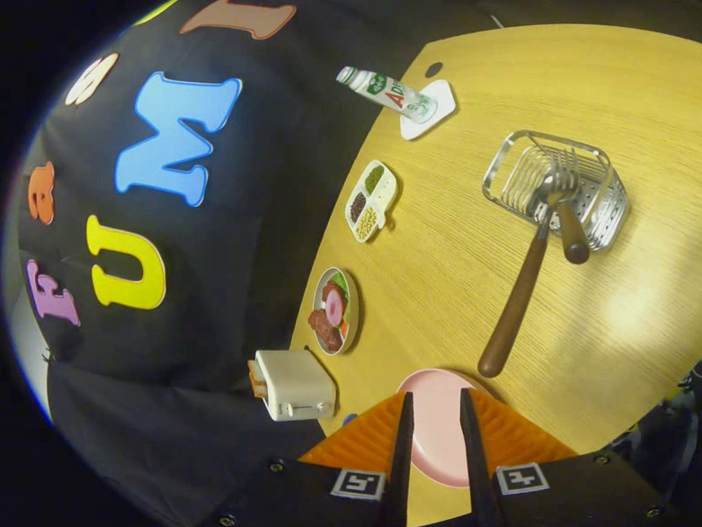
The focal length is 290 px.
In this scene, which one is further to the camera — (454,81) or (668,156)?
(454,81)

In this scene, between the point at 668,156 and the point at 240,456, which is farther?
the point at 240,456

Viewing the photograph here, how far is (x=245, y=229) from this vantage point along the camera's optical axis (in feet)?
2.539

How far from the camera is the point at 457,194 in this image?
1.253 ft

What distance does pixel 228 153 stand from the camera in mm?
666

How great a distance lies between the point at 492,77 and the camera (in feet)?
1.184

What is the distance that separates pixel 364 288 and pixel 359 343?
0.120 meters

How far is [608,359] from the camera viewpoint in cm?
16.2

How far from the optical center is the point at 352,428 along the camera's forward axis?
10.2 centimetres

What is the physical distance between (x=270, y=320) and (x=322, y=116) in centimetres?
70.5

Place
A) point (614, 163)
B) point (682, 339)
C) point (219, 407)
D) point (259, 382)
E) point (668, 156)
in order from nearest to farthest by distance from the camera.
point (682, 339) < point (668, 156) < point (614, 163) < point (259, 382) < point (219, 407)

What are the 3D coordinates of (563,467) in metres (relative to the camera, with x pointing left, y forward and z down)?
(-0.054, 0.047, 0.068)

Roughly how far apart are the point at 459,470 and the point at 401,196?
0.507 metres

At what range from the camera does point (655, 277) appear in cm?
13.8

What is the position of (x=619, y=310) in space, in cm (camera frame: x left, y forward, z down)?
(-21.6, 16.4, 4.3)

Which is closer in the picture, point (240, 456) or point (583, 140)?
point (583, 140)

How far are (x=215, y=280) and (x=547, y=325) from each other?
0.831m

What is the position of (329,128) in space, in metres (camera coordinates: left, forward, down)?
(0.080, 0.703, -0.402)

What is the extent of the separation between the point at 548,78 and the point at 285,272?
2.688 ft

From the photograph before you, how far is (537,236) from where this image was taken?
0.163m

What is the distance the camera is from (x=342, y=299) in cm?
57.3

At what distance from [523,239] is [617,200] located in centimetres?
12.7

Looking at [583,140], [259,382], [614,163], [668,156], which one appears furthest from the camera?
[259,382]
